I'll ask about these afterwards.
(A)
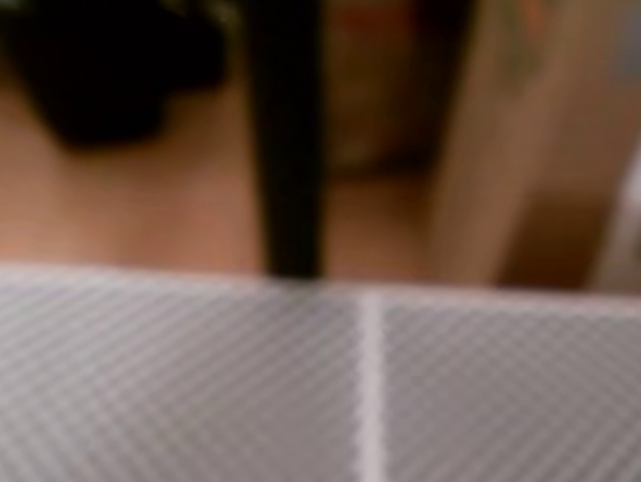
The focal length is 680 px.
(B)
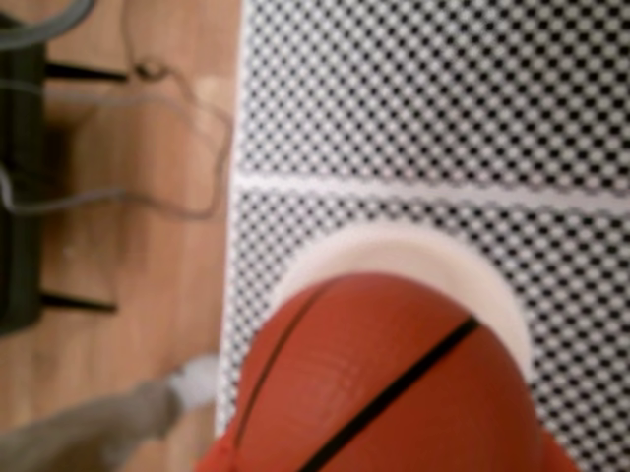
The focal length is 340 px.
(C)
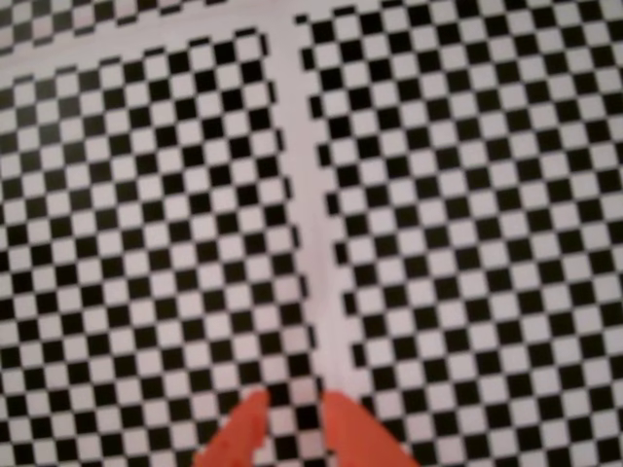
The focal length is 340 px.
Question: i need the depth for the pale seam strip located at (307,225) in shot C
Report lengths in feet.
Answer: 0.3 ft

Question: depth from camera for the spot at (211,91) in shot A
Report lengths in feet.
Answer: 4.9 ft

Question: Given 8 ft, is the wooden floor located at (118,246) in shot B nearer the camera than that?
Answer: yes

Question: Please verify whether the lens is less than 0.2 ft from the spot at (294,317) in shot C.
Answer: no

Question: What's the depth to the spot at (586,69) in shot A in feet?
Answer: 1.5 ft

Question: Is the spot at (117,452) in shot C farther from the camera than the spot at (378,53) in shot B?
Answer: no

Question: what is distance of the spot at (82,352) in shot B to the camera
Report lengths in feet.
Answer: 3.6 ft

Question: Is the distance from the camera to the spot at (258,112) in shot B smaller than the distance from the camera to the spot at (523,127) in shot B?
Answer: no

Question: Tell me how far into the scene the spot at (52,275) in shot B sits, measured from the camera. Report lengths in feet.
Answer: 3.7 ft

